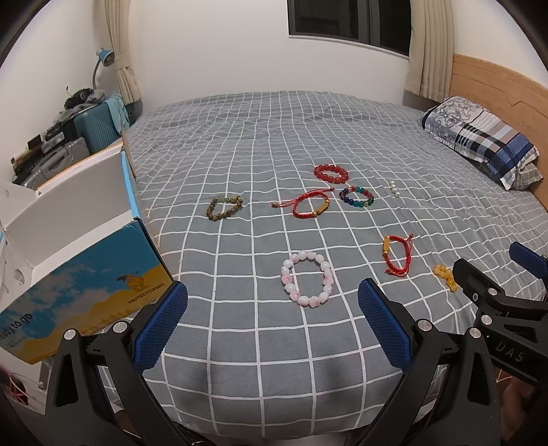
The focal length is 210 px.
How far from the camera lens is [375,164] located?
486 millimetres

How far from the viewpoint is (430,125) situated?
77.1cm

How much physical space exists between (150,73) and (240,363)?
147.7cm

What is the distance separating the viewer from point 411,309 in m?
0.190

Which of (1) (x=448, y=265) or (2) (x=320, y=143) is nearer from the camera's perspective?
(1) (x=448, y=265)

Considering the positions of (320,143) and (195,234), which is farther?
(320,143)

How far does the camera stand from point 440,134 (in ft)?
2.324

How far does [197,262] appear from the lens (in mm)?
261

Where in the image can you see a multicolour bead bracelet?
(356, 197)

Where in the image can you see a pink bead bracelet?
[307, 279]

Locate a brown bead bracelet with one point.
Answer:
(224, 207)

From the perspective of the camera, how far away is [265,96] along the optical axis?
1.002 meters

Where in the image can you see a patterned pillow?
(480,137)

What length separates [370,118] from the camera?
2.802 ft

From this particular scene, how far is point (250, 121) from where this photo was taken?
802mm

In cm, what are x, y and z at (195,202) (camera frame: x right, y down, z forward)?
(-13.9, -4.1, 35.7)

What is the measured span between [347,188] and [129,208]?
43.0 cm

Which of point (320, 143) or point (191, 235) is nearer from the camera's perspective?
point (191, 235)

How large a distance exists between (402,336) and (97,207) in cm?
45.3

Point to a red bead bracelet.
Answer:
(331, 173)

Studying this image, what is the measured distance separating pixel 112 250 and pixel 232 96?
115.1 centimetres

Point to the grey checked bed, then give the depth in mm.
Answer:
[240,137], 678 mm

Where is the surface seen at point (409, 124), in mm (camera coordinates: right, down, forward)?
(718, -531, 838)
